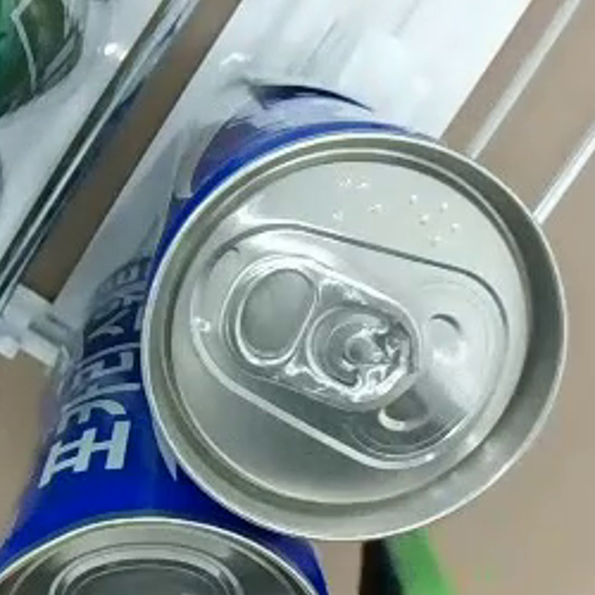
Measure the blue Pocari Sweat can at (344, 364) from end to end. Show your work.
Actual size: about 5.0 cm
Edges: (298, 535), (409, 131)
Size in pixels = sqrt((409 - 298)^2 + (535 - 131)^2) = 419 px
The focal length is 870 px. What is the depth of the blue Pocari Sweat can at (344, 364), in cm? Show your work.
Distance = focal length * actual size / size in pixels = 870 * 5.0 / 419 = 10.4 cm
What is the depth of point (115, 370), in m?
0.15
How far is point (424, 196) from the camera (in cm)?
9.4
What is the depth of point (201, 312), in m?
0.10
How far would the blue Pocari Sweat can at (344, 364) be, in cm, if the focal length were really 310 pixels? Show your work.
Distance = focal length * actual size / size in pixels = 310 * 5.0 / 419 = 3.7 cm
